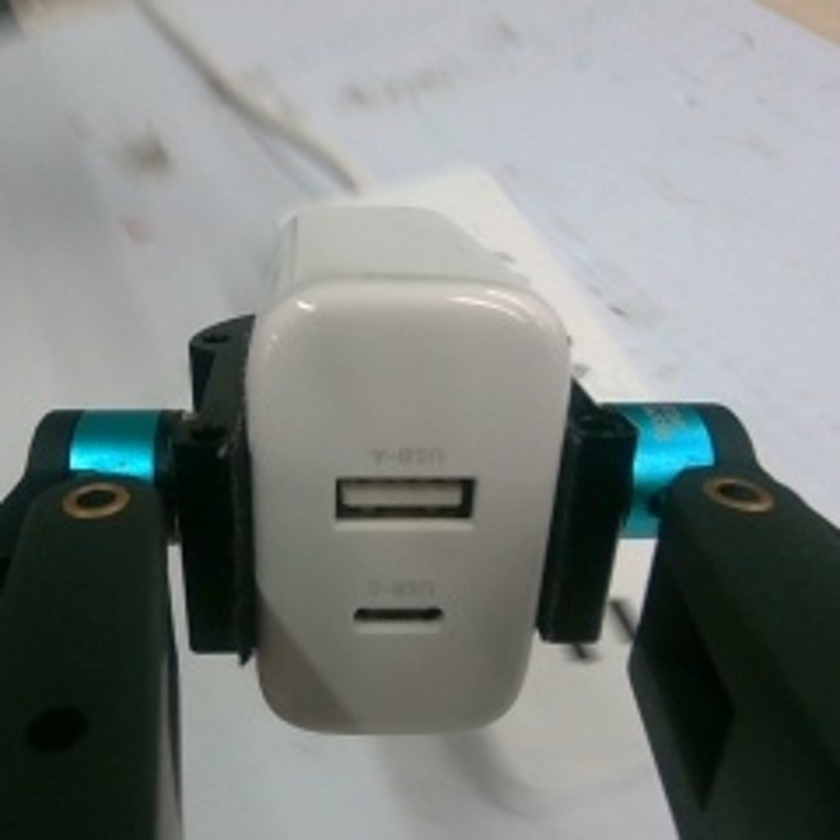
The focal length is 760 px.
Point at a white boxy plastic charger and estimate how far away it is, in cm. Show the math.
Position in the image: (407, 376)
Edges: (253, 469), (554, 469)
Apparent span = 554 - 253 = 301 px
True span ~ 3.3 cm
Distance = focal length * true span / apparent span = 760 * 3.3 / 301 = 8.3 cm
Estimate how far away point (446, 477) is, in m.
0.084
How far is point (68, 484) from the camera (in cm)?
7.9
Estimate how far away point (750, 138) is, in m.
0.339
